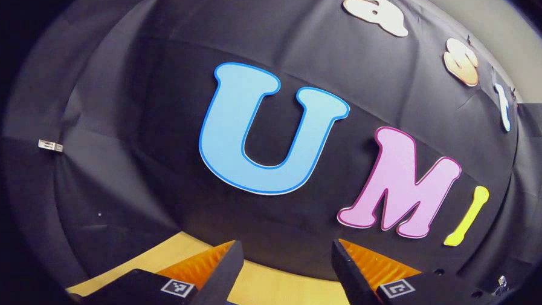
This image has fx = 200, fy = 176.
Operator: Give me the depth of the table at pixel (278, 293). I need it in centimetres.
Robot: roughly 46.5 cm
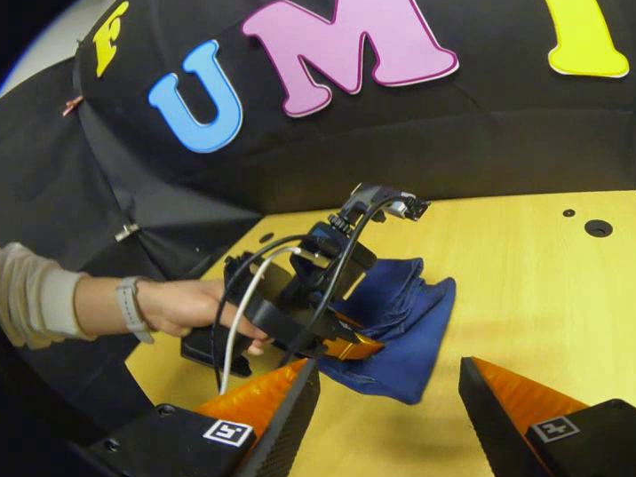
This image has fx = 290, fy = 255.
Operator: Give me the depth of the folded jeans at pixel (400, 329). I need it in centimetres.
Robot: roughly 37.7 cm
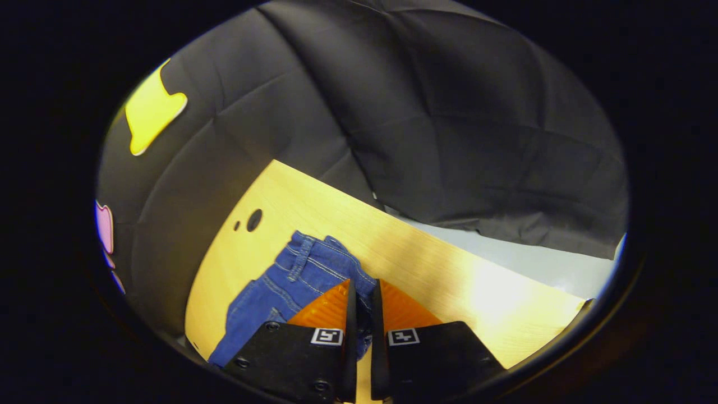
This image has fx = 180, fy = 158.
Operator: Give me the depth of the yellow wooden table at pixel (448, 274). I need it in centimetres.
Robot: roughly 12.5 cm
